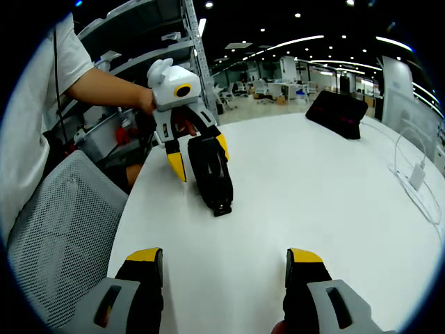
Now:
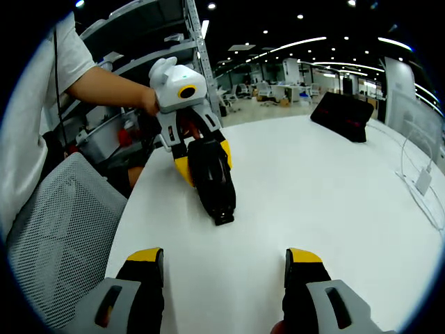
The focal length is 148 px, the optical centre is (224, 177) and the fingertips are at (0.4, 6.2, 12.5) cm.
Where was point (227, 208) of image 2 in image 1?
[225, 200]
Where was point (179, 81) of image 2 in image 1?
[176, 80]
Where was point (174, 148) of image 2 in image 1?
[168, 144]
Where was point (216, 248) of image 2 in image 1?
[215, 248]
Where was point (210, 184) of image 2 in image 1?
[209, 180]
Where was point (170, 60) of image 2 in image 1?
[166, 61]
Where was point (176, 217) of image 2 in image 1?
[175, 215]
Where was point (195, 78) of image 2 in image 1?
[190, 77]
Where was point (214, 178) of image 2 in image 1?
[213, 172]
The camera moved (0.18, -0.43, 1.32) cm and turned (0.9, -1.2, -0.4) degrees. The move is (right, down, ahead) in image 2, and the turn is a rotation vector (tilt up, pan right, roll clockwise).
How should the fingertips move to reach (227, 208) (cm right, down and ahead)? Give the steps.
In image 1: (225, 200)
Lens distortion: small
Without the rotation = (225, 200) rotated by (-0.9, 1.2, 0.4) degrees = (228, 202)
Parallax in y = 202 - 208 = -6 px, too small to triangulate
Depth by eye ~ 17.2 cm
Right of the camera = (x - centre x) * depth / focal length = (227 - 224) * 17.2 / 148 = 0.3 cm
Down from the camera = (y - centre y) * depth / focal length = (208 - 177) * 17.2 / 148 = 3.6 cm
From the fingertips = (right, down, depth) - fingertips = (0.3, 3.6, 17.2) - (0.4, 6.2, 12.5) = (-0.1, -2.6, 4.7) cm
Would the fingertips close on that exact spot? no
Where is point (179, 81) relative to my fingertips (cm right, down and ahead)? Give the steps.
In image 1: (176, 80)
Lens distortion: too large to triangulate
Depth by eye ~ 15.7 cm
Right of the camera ~ -5.9 cm
Down from the camera ~ -12.6 cm
From the fingertips = (right, down, depth) - fingertips = (-5.9, -12.6, 15.7) - (0.4, 6.2, 12.5) = (-6.3, -18.8, 3.2) cm
Would the fingertips close on that exact spot? no
